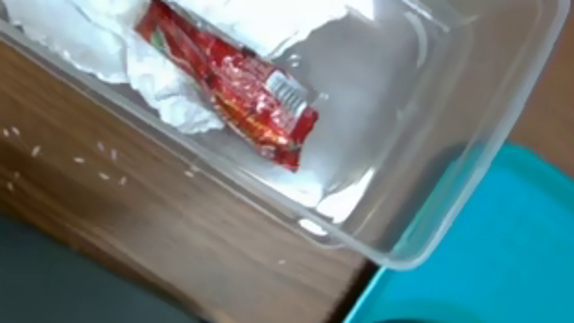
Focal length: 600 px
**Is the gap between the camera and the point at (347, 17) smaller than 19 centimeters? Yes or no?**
No

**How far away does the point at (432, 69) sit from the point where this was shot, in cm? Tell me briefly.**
Approximately 44.0 centimeters.

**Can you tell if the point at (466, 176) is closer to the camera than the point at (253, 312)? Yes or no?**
Yes

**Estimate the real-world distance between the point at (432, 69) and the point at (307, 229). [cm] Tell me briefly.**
It's about 14.3 centimeters.

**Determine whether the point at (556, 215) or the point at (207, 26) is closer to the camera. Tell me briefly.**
I'd say the point at (207, 26).

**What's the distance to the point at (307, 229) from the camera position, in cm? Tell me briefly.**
42.2 centimeters from the camera.

